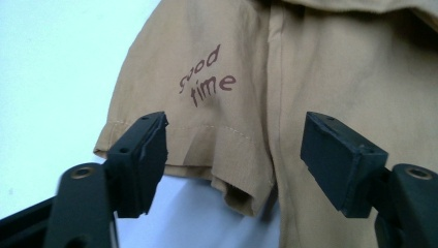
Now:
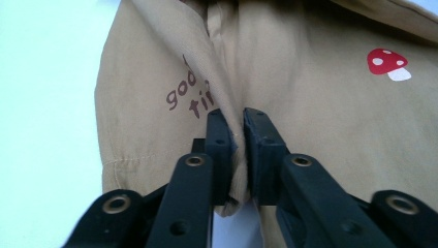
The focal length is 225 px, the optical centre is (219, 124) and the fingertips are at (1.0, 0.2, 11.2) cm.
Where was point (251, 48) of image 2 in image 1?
[314, 51]
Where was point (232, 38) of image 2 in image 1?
[293, 38]
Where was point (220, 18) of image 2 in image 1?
[282, 17]
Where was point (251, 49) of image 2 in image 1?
[314, 52]
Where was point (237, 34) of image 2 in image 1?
[299, 35]
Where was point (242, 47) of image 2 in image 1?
[303, 48]
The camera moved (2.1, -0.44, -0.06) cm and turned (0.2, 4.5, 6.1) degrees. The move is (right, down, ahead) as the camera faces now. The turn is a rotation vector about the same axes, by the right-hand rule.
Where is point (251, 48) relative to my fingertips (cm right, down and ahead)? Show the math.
Match in image 1: (314, 51)
Lens distortion: small
Corrected for the turn = (314, 51) rotated by (-0.2, -4.5, -6.1) degrees = (286, 45)
Parallax in x = 286 - 251 = 35 px
Pixels from centre = 286 - 219 = 67 px
Depth = (focal length · move right - pixels from centre · move ahead) / parallax = (225 · 2.1 - 67 · (-0.06)) / 35 = (472.5 - (-4.02)) / 35 = 476.52 / 35 = 13.6 cm
Right of the camera = (x - centre x) · depth / focal length = (251 - 219) · 13.6 / 225 = 1.9 cm
Down from the camera = (y - centre y) · depth / focal length = (48 - 124) · 13.6 / 225 = -4.6 cm
From the fingertips = (right, down, depth) - fingertips = (1.9, -4.6, 13.6) - (1.0, 0.2, 11.2) = (0.9, -4.8, 2.4) cm
Would the fingertips close on that exact spot? no
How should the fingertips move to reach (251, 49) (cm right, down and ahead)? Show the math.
Match in image 1: (314, 52)
Lens distortion: small
Corrected for the turn = (314, 52) rotated by (-0.2, -4.5, -6.1) degrees = (286, 46)
Parallax in x = 286 - 251 = 35 px
Pixels from centre = 286 - 219 = 67 px
Depth = (focal length · move right - pixels from centre · move ahead) / parallax = (225 · 2.1 - 67 · (-0.06)) / 35 = (472.5 - (-4.02)) / 35 = 476.52 / 35 = 13.6 cm
Right of the camera = (x - centre x) · depth / focal length = (251 - 219) · 13.6 / 225 = 1.9 cm
Down from the camera = (y - centre y) · depth / focal length = (49 - 124) · 13.6 / 225 = -4.5 cm
From the fingertips = (right, down, depth) - fingertips = (1.9, -4.5, 13.6) - (1.0, 0.2, 11.2) = (0.9, -4.7, 2.4) cm
Would the fingertips close on that exact spot? no
